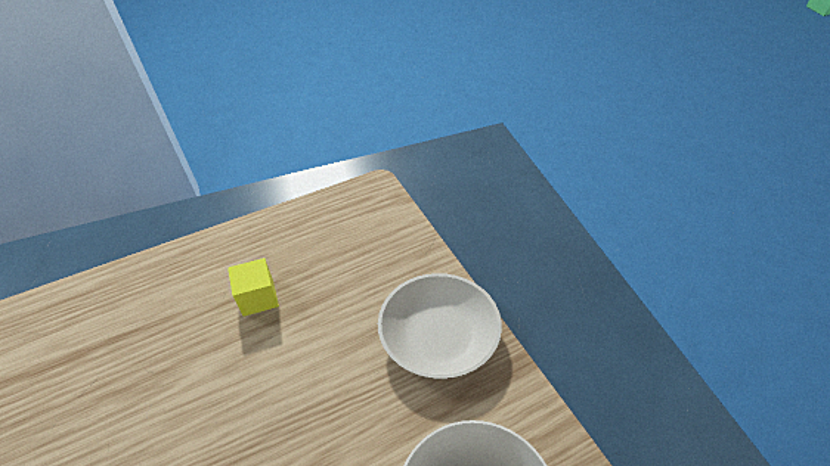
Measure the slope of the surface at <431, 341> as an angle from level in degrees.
0 degrees.
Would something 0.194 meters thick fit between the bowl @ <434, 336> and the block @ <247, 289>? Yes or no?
No.
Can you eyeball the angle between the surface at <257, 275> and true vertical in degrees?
90 degrees.
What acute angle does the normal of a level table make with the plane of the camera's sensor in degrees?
48 degrees.
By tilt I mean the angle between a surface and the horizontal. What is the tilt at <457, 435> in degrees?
89 degrees.
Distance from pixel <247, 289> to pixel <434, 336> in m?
0.161 meters.
